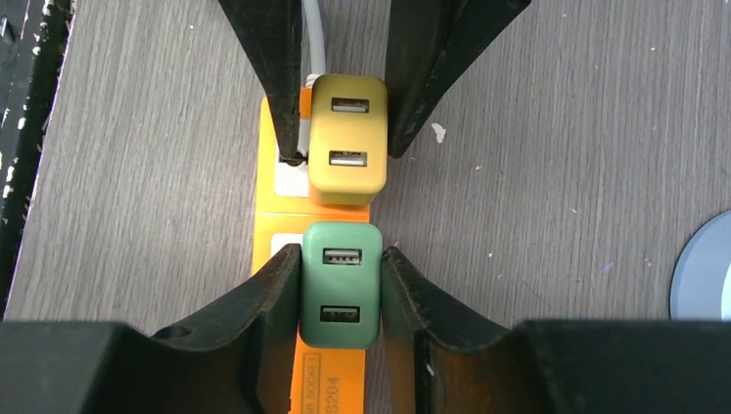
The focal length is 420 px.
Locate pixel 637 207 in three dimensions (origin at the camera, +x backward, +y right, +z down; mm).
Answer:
(-230, 144, 0)

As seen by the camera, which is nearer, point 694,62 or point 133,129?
point 133,129

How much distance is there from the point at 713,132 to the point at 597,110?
2.67 inches

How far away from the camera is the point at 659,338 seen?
3.4cm

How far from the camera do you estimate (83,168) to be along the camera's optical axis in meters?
0.197

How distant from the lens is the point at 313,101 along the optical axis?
138 millimetres

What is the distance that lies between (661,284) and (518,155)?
0.334 feet

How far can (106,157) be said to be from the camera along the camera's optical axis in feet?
0.653

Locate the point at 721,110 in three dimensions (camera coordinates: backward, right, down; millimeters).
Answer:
(-239, 196, -54)

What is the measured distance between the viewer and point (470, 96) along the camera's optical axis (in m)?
0.223

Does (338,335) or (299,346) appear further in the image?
(299,346)

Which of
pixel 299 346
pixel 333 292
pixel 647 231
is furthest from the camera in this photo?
pixel 647 231

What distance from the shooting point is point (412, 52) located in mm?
124

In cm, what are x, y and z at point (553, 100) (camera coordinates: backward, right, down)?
(-22.9, 10.0, -5.7)

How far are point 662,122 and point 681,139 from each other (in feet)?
0.046

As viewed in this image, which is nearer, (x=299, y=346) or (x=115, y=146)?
(x=299, y=346)

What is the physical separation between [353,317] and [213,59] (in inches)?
5.96

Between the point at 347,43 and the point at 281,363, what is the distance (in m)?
0.167

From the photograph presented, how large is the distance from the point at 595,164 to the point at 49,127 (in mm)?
278

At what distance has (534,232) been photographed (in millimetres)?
222

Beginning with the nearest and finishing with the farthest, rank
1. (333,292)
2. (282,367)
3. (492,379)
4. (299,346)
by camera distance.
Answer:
(492,379)
(282,367)
(333,292)
(299,346)

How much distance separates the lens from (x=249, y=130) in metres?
0.208

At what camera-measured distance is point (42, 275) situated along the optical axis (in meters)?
0.192
